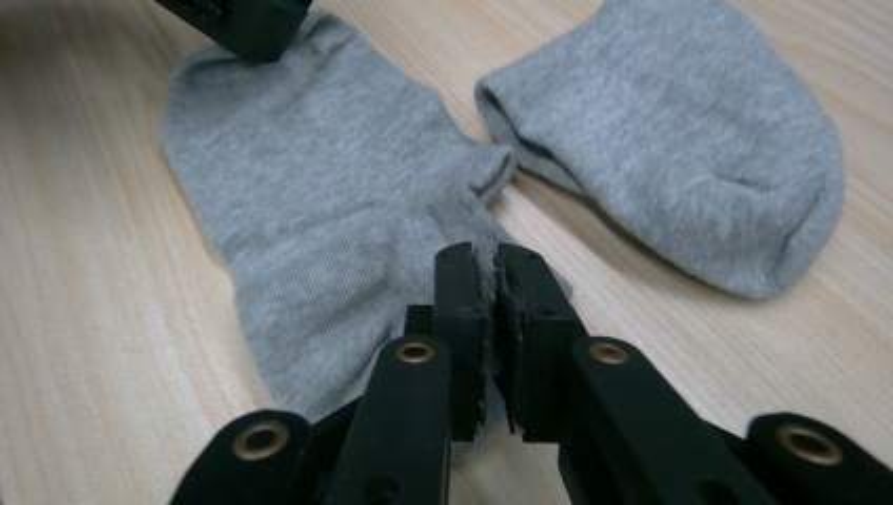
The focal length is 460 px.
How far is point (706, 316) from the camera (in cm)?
11.6
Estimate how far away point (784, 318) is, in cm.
11.5
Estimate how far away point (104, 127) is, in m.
0.148
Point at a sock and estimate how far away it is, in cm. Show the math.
Pixel: (656, 110)
Edge pixels: (556, 40), (834, 220)
Apparent size = √((834 − 556)² + (220 − 40)²) = 331 px
Physical size ≈ 8.4 cm
Distance from the camera = focal length × physical size / apparent size = 460 × 8.4 / 331 = 11.7 cm
